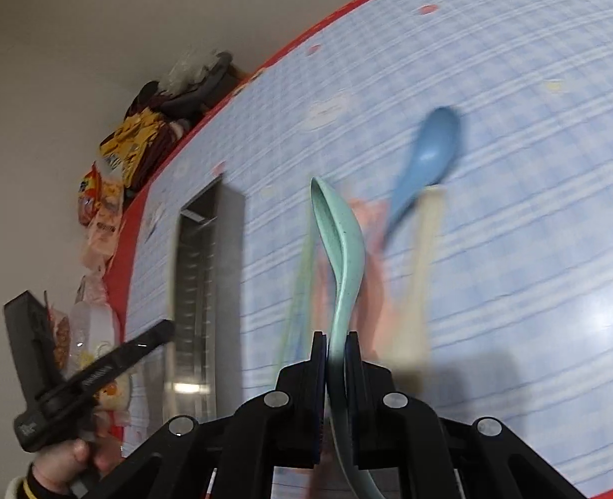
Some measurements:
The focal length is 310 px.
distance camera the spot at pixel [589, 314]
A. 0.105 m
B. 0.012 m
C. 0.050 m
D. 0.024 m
A. 0.105 m
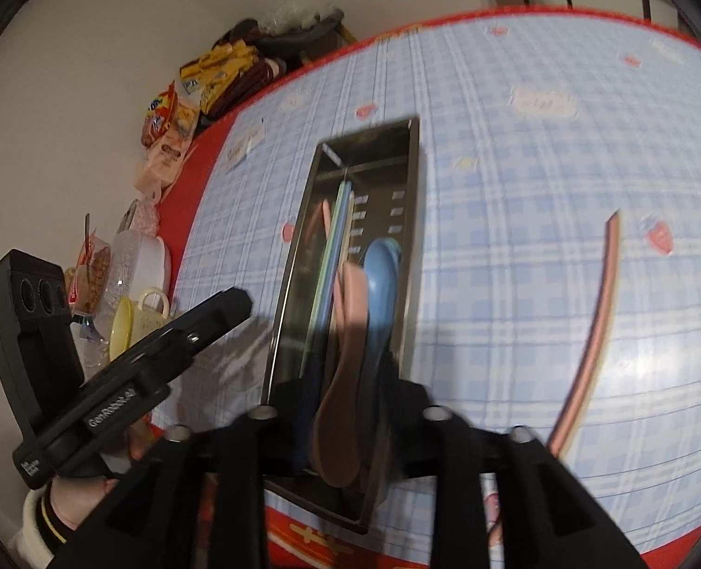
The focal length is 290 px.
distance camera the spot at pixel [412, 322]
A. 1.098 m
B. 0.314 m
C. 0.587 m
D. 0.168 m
D. 0.168 m
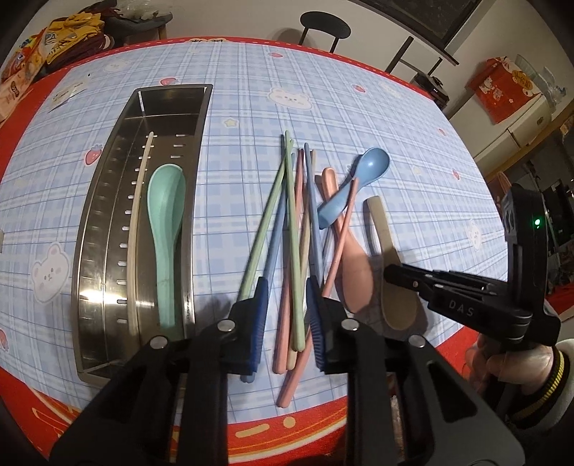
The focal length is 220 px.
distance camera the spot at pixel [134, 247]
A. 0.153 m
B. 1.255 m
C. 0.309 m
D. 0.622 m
A. 0.153 m
